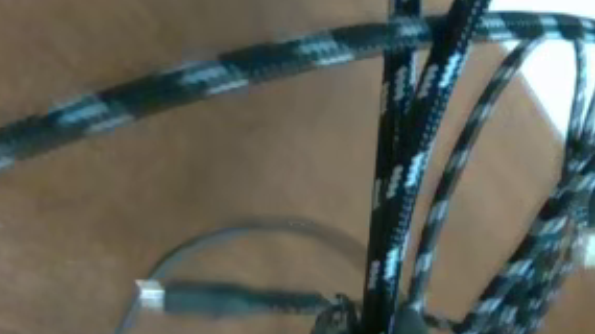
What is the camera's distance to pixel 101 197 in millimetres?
340

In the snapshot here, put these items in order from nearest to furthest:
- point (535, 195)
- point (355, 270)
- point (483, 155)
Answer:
point (355, 270) < point (483, 155) < point (535, 195)

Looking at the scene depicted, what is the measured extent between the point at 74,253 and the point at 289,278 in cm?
13.4

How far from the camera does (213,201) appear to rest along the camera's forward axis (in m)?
0.383

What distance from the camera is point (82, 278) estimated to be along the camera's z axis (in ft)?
1.101

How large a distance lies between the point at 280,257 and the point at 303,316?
42 millimetres

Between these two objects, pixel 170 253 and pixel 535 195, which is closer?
pixel 170 253

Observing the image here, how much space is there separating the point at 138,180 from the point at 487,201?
1.052ft

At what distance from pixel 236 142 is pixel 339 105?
8.5cm

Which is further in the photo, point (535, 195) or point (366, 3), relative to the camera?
point (535, 195)

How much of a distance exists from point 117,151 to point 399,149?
272mm

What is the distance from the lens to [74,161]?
33.0cm

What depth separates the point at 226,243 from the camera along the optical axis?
38.9cm

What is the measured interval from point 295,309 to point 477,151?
0.223m

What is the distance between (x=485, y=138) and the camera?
56.5cm

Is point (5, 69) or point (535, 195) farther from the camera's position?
point (535, 195)

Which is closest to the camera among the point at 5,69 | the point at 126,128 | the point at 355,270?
the point at 5,69

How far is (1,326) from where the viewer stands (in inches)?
12.29

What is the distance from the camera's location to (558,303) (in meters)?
0.651

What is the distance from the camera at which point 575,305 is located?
0.675 metres

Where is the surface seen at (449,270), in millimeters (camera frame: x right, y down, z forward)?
(120, 81, 530)

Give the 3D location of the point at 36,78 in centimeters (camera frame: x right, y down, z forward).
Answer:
(-11.6, -4.1, 31.8)

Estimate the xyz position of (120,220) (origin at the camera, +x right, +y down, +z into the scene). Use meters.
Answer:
(-0.085, 0.025, 0.346)
